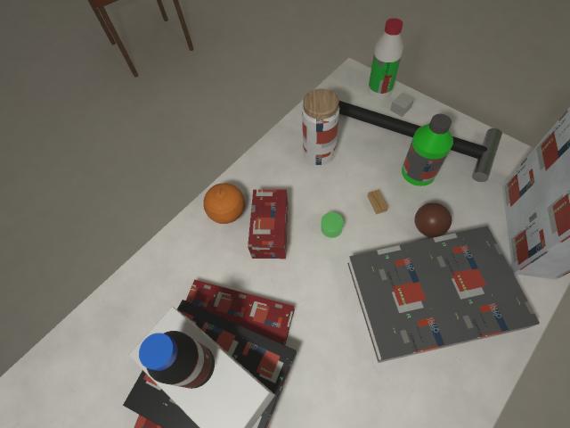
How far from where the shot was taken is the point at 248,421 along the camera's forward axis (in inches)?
15.47

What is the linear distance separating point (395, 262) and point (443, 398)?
0.194 metres

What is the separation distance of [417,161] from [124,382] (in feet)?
1.882

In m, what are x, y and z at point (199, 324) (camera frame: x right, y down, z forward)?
(-0.121, 0.157, 0.519)

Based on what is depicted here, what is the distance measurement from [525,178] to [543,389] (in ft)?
3.662

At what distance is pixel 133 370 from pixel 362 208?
1.481ft

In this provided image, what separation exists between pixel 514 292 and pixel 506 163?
0.866 ft

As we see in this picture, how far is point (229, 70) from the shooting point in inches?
85.44

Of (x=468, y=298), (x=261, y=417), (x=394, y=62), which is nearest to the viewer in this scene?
(x=261, y=417)

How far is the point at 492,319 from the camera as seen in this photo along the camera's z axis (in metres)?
0.515

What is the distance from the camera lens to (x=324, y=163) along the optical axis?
2.261ft

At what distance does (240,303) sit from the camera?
56.0 centimetres

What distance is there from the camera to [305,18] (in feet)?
7.757

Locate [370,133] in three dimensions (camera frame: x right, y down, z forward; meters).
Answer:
(0.170, -0.161, 0.728)

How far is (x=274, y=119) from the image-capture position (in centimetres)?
196.6

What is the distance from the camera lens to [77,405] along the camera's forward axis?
524 millimetres

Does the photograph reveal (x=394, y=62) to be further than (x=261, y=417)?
Yes

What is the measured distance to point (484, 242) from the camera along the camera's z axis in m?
0.570

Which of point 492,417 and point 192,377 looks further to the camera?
point 492,417

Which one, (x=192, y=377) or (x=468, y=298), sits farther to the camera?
(x=468, y=298)

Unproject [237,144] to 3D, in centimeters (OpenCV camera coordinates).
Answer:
(-24.9, -36.5, 189.9)

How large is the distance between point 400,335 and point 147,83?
2141 millimetres

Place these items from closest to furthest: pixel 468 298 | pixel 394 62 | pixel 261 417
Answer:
pixel 261 417, pixel 468 298, pixel 394 62
